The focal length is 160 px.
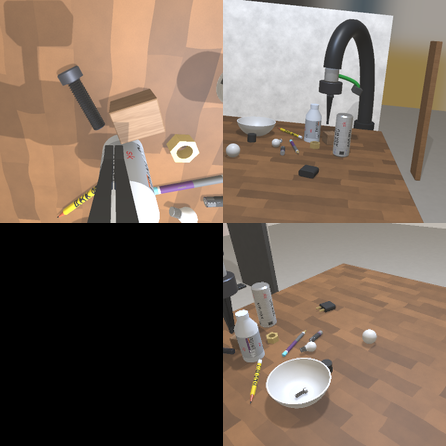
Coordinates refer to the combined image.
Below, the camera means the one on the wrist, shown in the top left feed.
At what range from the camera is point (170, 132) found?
0.676 feet

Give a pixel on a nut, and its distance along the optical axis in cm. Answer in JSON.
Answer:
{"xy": [185, 153], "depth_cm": 20.9}

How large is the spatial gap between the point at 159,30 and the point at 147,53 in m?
0.024

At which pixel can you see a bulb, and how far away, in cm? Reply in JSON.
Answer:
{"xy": [183, 214], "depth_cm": 24.0}

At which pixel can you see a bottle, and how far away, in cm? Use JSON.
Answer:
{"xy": [136, 181], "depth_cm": 13.7}

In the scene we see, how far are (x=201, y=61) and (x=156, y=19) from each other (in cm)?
6.7

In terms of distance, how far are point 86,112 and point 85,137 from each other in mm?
48

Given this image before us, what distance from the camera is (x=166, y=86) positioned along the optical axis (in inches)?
7.17

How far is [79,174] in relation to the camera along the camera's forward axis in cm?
23.8

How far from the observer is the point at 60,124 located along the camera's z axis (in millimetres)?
206

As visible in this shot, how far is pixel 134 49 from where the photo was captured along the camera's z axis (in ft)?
0.551

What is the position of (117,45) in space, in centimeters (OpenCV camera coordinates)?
(0.6, -7.0, 16.7)

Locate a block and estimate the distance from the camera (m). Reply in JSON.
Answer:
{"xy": [136, 116], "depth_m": 0.157}

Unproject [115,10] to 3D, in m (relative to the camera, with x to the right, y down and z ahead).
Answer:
(0.004, -0.100, 0.155)

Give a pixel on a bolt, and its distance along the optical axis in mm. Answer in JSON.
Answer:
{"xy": [82, 96], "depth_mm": 171}

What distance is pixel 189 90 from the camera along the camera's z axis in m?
0.183

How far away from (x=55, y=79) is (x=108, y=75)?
0.062 metres

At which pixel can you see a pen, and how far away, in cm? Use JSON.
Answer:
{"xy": [78, 202], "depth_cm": 24.9}

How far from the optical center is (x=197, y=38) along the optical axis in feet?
0.531

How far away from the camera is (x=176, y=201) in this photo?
0.838 ft
